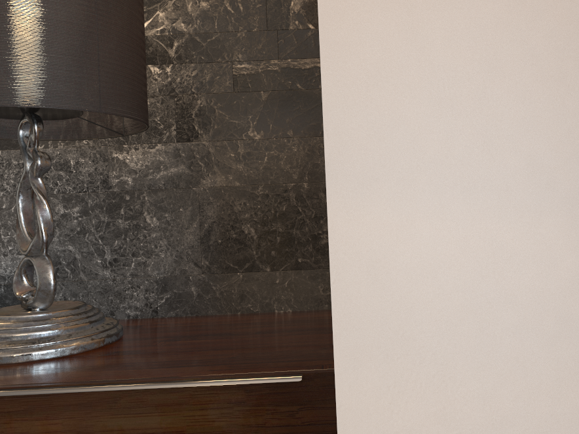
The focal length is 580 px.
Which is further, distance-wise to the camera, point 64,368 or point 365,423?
point 64,368

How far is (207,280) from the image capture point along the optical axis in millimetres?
1886

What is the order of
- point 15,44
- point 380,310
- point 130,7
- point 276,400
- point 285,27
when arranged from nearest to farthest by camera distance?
1. point 380,310
2. point 276,400
3. point 15,44
4. point 130,7
5. point 285,27

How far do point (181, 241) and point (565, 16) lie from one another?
1343 millimetres

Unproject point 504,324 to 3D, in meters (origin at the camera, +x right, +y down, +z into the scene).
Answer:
(0.34, 0.17, 0.88)

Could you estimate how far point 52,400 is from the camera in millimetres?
1199

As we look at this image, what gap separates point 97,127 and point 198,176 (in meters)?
0.34

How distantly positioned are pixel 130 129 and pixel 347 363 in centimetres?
119

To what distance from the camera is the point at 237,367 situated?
123cm

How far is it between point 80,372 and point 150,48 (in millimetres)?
1064

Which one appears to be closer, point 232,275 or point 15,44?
point 15,44

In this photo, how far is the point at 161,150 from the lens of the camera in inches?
74.5

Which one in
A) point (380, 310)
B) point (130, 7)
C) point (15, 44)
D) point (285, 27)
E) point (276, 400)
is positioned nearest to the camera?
point (380, 310)

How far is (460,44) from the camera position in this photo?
2.89ft

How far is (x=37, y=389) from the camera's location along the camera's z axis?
3.90 feet

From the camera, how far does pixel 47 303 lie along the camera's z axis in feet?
5.13

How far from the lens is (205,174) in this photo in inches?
74.1

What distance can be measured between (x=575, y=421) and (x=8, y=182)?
1.76 m

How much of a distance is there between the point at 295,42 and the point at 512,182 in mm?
1145

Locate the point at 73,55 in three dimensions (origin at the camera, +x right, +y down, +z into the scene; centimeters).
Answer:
(-49, -37, 137)

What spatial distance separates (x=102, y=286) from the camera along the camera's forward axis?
1.91 meters

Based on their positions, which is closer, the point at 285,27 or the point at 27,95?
the point at 27,95

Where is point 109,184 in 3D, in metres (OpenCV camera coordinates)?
(-0.57, -0.11, 1.91)
